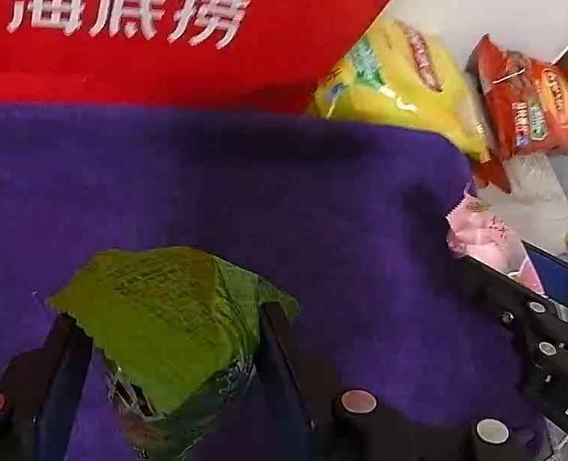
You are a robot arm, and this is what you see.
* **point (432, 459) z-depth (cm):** 7.2
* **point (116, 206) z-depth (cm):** 21.1
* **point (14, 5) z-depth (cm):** 13.5
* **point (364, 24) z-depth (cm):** 20.3
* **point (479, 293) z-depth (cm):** 18.6
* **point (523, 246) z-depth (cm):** 20.9
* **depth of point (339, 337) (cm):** 23.8
